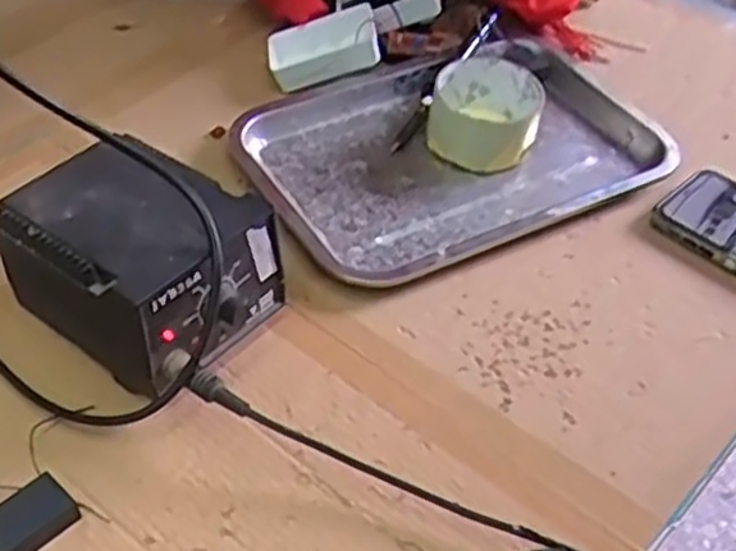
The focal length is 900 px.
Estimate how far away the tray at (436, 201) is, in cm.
70.0
